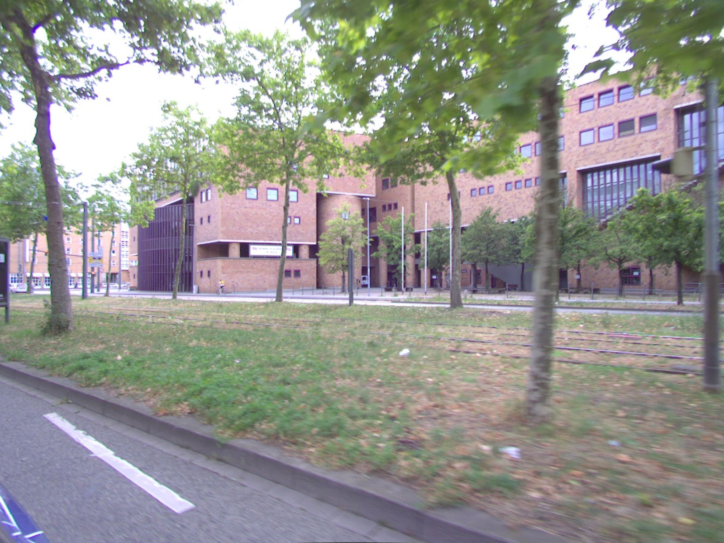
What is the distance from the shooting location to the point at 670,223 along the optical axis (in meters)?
22.1

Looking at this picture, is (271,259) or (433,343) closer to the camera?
(433,343)

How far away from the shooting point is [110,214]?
120 ft

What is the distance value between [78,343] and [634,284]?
162 feet

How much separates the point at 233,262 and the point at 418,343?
4737cm

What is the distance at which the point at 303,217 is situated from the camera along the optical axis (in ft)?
189

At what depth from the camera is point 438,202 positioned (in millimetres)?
59823

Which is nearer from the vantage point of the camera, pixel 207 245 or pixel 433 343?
pixel 433 343

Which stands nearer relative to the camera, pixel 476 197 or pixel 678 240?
pixel 678 240

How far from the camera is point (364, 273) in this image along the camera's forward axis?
76.3 metres

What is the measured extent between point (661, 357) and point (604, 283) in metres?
45.1

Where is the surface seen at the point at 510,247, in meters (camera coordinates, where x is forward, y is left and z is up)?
(40.08, -13.09, 2.10)

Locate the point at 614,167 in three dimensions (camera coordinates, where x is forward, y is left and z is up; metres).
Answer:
(44.81, -24.81, 9.99)

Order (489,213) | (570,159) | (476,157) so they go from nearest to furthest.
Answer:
(570,159) < (476,157) < (489,213)

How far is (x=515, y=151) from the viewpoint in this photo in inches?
173

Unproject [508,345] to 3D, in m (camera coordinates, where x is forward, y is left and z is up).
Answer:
(8.88, -2.86, -1.41)

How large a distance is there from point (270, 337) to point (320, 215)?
51795 mm

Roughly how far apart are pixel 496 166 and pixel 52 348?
324 inches

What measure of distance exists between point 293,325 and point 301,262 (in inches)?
1732

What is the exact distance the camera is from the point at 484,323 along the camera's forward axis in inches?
515

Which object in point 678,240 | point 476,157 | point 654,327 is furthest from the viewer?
point 678,240

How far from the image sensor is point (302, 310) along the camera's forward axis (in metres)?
19.8

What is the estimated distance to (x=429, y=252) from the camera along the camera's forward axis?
4424cm
